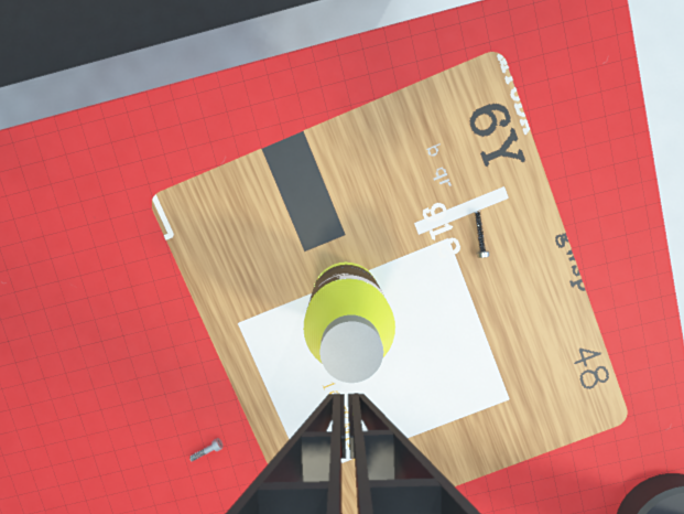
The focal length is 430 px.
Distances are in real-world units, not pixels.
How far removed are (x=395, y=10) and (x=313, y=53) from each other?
2.393ft

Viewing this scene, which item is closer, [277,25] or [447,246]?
[447,246]

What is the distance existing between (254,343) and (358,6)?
33.44 inches

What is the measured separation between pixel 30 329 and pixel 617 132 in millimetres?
484

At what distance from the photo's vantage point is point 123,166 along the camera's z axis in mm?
328

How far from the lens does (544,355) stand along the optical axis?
1.138 feet

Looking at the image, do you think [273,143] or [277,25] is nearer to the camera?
[273,143]

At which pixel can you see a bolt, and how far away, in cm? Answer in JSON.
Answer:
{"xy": [480, 237], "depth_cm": 33.0}

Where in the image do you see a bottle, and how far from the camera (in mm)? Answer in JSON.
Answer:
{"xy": [348, 331], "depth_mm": 201}

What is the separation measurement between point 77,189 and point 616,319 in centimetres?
43.5

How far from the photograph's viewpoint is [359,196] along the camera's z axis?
1.089ft

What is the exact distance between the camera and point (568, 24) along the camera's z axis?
32.1 cm

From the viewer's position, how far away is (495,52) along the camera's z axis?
322 millimetres

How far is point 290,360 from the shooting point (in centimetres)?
34.5

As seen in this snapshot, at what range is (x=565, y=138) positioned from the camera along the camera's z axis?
0.329 m

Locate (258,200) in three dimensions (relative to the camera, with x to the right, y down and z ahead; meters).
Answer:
(-0.065, -0.044, 0.331)

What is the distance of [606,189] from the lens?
1.095 ft

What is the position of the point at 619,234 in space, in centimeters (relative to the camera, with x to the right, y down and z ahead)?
(21.5, -1.7, 33.8)
